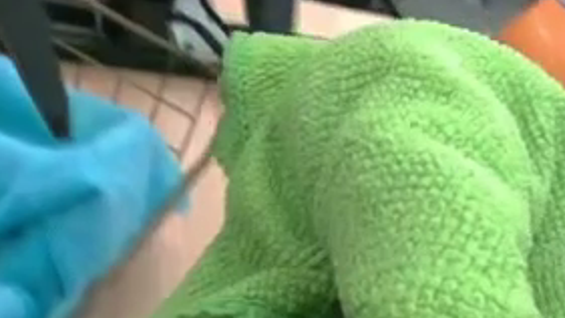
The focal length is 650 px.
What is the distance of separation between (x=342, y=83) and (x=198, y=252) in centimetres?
35.6

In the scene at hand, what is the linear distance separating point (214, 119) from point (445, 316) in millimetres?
497

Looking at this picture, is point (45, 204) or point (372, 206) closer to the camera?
point (372, 206)

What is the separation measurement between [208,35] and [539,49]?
0.930ft

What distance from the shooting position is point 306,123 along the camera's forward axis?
0.108 metres

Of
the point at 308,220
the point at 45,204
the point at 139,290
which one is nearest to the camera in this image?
the point at 308,220

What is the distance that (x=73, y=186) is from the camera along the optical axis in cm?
32.7

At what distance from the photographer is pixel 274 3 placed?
172 millimetres

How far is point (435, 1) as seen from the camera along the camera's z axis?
3.130 m

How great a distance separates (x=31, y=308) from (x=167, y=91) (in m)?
0.274

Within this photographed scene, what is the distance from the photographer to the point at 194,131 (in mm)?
535

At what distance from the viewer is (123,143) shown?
0.355 metres

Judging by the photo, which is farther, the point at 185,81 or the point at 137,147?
the point at 185,81

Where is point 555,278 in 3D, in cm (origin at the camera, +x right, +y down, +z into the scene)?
(4.4, 1.9, 9.9)

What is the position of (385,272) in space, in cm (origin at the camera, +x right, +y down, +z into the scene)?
(1.2, 1.3, 7.2)

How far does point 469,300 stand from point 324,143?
0.136ft

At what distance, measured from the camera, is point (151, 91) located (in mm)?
554

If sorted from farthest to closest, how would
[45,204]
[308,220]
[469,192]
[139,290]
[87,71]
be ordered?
1. [87,71]
2. [139,290]
3. [45,204]
4. [308,220]
5. [469,192]

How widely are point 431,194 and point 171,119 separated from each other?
18.65 inches

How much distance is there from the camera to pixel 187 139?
52.1 centimetres

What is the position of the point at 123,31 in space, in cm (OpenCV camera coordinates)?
(-12.7, -10.4, 55.5)

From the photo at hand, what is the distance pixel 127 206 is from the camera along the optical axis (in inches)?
13.57

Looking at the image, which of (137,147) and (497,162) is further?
(137,147)
